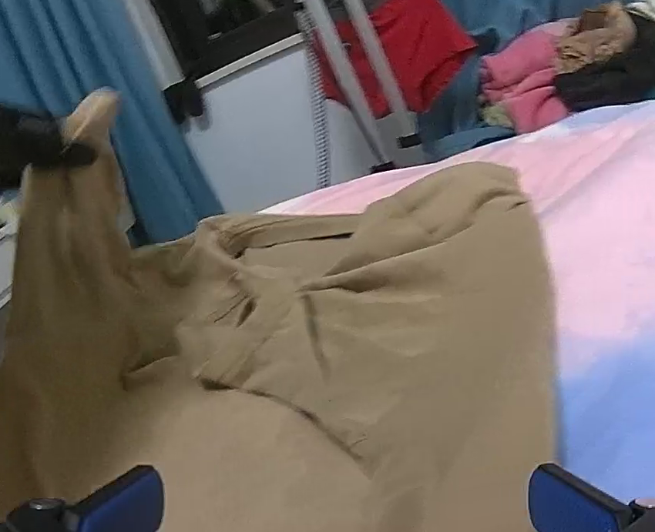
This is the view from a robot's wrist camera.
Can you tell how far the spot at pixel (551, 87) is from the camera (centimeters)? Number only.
111.6
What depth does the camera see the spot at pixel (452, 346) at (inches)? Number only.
11.1
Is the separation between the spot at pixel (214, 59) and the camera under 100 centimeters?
no
